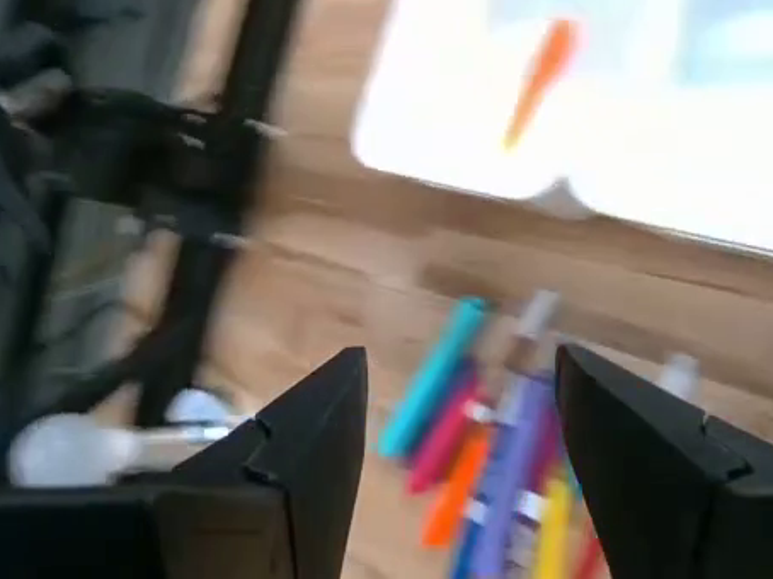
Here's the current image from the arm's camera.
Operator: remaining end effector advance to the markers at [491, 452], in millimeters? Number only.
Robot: 170
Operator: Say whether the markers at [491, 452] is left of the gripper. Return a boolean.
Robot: false
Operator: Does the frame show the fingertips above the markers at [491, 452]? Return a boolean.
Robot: true
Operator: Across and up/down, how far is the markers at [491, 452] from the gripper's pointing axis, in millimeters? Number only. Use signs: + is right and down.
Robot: (32, 156)
